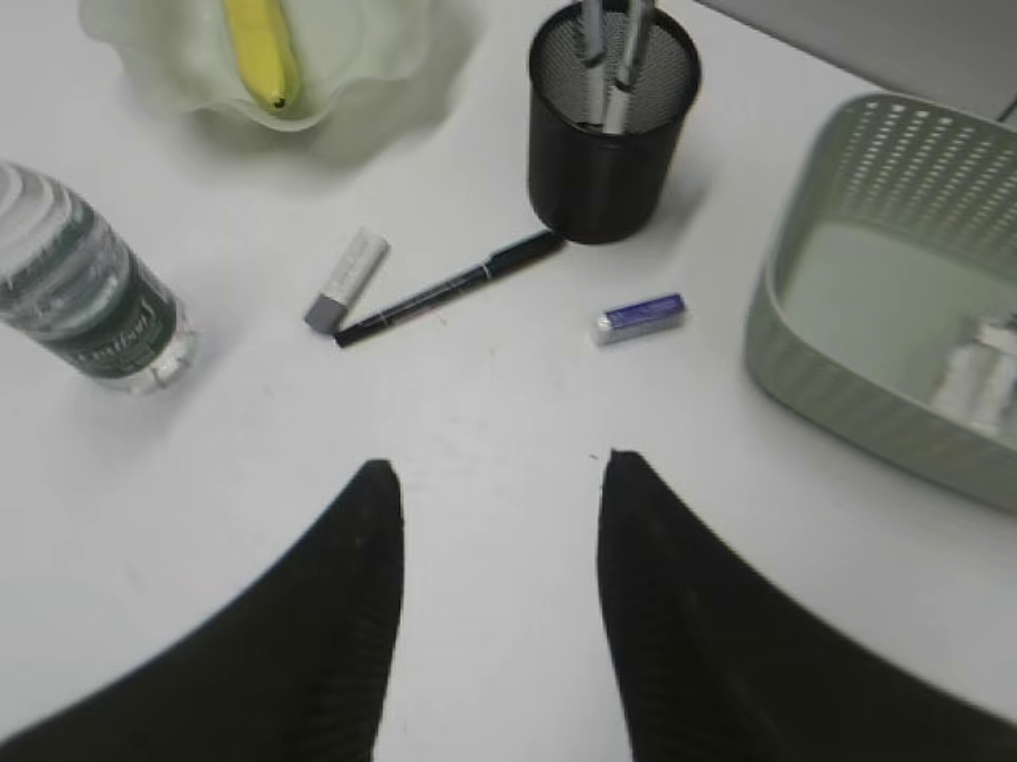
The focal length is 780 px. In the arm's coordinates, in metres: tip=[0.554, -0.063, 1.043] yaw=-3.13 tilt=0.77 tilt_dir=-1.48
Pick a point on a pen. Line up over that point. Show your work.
Pen: pixel (448, 286)
Going straight down, the gripper lands at: (537, 591)
Error right in the picture ≈ -0.044 m
Error up in the picture ≈ 0.159 m
Picture right, in the arm's axes = (cos(yaw), sin(yaw)) = (cos(-3.13), sin(-3.13)) = (-1.000, -0.012)
Picture up, in the arm's axes = (-sin(yaw), cos(yaw)) = (0.012, -1.000)
Move = error right * picture right + error up * picture up = -0.044 * (-1.000, -0.012) + 0.159 * (0.012, -1.000) = (0.046, -0.158) m
New position = tip + move = (0.554, -0.063) + (0.046, -0.158) = (0.600, -0.221) m
Length of the move = sqrt(0.046^2 + (-0.158)^2) = 0.165 m
Lined up to begin with (within 0.02 m)? 0.165 >= 0.02, so no
